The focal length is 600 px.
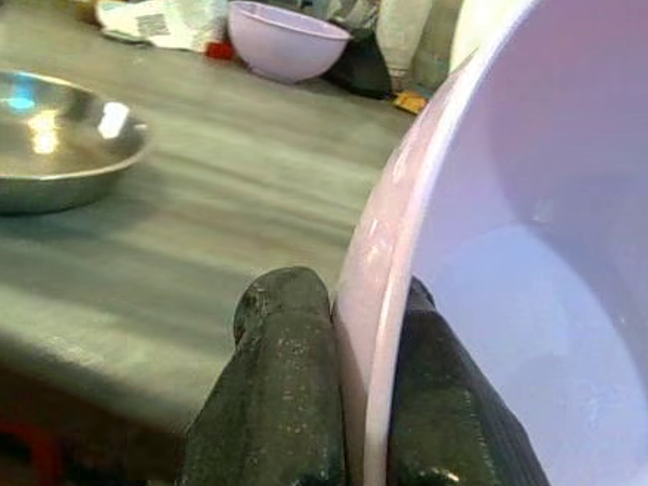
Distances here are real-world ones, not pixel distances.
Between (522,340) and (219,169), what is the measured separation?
0.299 metres

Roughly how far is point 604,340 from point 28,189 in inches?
8.95

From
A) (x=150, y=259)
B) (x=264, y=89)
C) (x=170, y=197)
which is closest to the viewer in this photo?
(x=150, y=259)

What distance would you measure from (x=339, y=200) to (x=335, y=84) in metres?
0.337

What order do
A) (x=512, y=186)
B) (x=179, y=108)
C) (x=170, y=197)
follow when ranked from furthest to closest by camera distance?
1. (x=179, y=108)
2. (x=170, y=197)
3. (x=512, y=186)

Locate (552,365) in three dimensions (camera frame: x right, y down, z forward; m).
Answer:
(0.051, 0.028, 0.140)

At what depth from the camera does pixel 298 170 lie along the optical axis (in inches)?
17.37

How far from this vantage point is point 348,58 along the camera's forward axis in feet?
2.301

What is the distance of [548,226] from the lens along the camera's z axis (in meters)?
0.138

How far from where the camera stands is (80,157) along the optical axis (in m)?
0.327

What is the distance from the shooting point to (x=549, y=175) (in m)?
0.131

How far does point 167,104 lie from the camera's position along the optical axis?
489mm

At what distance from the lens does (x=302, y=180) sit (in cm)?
42.7

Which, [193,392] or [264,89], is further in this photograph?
[264,89]

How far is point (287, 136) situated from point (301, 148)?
0.024m

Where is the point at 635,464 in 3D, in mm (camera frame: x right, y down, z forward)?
(73, 52, 146)

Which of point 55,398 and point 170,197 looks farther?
point 170,197

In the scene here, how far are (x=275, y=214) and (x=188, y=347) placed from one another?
0.143 metres

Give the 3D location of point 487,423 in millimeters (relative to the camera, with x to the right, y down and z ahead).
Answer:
(16, 18, 60)

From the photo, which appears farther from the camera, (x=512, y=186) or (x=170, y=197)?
(x=170, y=197)

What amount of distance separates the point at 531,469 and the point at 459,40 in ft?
1.816

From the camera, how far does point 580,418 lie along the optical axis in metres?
0.143

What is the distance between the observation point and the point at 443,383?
6.4 cm
